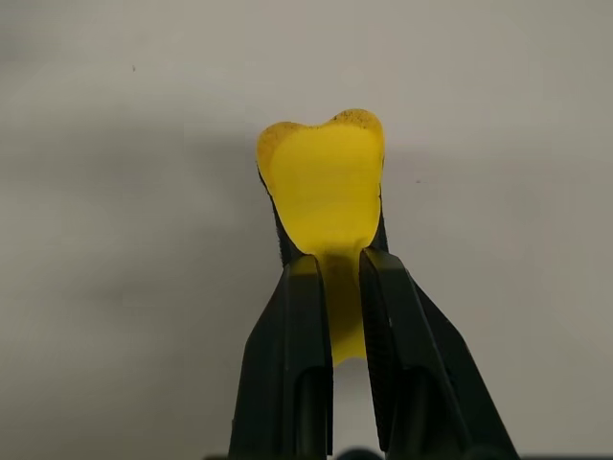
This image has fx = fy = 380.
The distance between the camera and the eraser seen at (326, 183) comes out to 10 cm.
In camera coordinates, the spot at pixel (301, 275) has a depth of 8 cm.
The camera depth at the spot at pixel (359, 162) is 11 cm.
